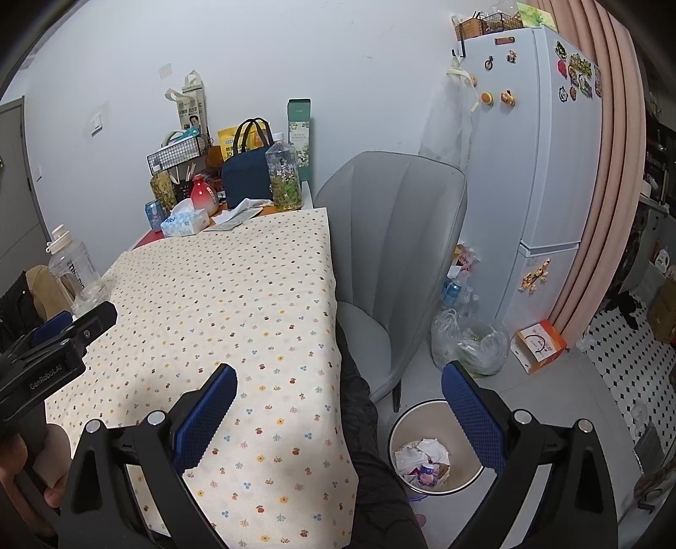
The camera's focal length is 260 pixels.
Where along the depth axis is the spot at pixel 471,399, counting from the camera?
0.081 metres.

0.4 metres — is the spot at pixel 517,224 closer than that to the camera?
No.

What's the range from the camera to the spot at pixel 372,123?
0.942 metres.

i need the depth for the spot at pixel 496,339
0.863 metres.

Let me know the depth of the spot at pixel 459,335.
0.959 metres.

